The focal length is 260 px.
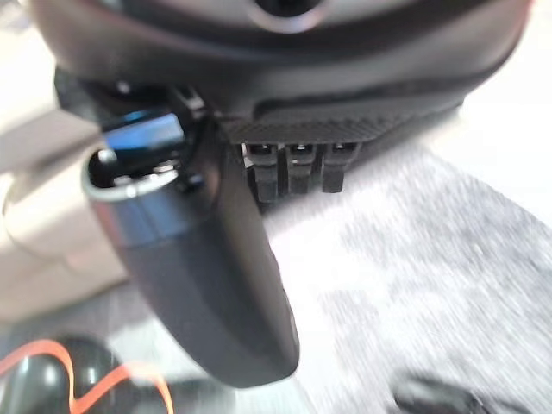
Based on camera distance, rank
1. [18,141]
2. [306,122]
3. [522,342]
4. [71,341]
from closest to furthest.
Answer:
[306,122] < [71,341] < [522,342] < [18,141]

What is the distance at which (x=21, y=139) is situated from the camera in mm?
473

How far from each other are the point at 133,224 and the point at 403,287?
548 millimetres

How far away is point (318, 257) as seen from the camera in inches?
23.48

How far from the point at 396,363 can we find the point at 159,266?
20.29 inches

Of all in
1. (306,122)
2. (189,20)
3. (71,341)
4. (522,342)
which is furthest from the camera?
(522,342)

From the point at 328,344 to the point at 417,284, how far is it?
0.683 feet

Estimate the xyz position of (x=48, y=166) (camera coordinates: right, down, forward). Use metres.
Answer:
(-0.458, -0.101, 0.525)

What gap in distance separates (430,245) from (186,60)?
59.1 cm

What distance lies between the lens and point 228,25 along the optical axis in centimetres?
4.4

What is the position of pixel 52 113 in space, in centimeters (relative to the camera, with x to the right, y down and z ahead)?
(-40.1, -18.4, 46.6)

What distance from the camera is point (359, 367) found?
462 millimetres

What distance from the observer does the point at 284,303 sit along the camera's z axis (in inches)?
3.58

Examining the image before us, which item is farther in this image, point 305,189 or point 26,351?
point 26,351

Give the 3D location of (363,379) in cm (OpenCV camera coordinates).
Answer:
(15.5, 28.7, 45.2)

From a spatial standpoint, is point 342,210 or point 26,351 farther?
point 342,210

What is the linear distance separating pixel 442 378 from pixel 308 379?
22.2cm

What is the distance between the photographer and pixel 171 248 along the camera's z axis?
57 millimetres

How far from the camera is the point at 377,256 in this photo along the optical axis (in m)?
0.551

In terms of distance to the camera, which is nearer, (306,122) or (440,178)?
(306,122)

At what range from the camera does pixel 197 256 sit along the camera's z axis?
5.9cm

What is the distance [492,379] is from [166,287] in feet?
1.792

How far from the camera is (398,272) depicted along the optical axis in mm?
521
